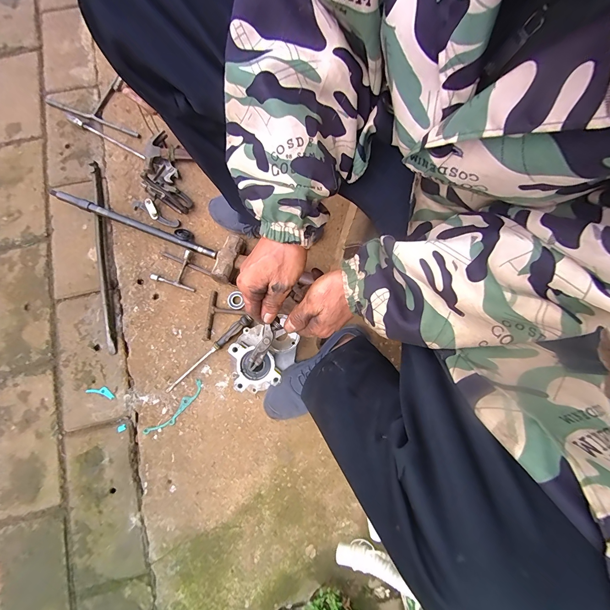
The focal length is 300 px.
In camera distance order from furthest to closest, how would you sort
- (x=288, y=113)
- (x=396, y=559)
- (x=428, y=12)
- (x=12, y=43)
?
(x=12, y=43) → (x=288, y=113) → (x=396, y=559) → (x=428, y=12)

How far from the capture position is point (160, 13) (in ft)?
0.968

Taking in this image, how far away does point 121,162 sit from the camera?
2.712 ft

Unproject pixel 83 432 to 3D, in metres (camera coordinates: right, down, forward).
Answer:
(-0.484, 0.280, 0.655)

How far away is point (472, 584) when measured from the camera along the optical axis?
0.591 feet

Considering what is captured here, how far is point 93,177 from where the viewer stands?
81.1 centimetres

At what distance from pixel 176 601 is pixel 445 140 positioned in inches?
33.58

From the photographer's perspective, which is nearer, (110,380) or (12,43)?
(110,380)

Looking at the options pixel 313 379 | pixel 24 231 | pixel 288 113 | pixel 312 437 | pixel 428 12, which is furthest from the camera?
pixel 24 231

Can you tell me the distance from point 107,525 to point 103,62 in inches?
50.07

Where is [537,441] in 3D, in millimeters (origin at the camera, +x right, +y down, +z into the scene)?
(152, 90, 197)

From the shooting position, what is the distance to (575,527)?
6.83 inches

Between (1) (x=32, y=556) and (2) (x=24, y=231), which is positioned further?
(2) (x=24, y=231)

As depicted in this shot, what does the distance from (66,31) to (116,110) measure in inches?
17.17

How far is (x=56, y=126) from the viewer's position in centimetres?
88.1

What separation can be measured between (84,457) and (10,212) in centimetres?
67.7

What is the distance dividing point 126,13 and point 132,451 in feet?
2.381

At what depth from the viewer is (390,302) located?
0.276m

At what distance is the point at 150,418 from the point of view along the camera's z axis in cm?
65.7

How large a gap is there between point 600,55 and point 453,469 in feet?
0.813

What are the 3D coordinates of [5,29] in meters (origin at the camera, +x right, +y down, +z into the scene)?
(-1.051, -0.966, 1.051)

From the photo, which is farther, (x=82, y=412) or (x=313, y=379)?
(x=82, y=412)

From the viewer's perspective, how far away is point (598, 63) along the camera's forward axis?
0.133 metres
